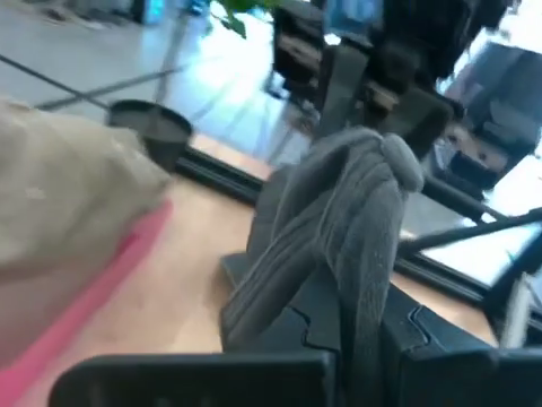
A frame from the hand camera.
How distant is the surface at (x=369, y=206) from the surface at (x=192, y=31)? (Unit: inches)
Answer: About 210.0 inches, straight-line.
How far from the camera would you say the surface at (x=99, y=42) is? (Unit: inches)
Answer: Estimated at 134.2 inches.
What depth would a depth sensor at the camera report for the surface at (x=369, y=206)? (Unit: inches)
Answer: 3.6 inches from the camera.
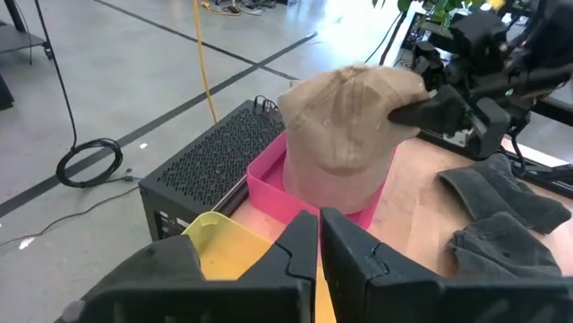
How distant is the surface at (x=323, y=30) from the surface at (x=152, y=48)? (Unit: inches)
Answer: About 87.6 inches, straight-line.
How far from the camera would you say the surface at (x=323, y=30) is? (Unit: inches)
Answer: Estimated at 152.0 inches.
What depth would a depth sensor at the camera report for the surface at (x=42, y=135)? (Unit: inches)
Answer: 63.9 inches from the camera.
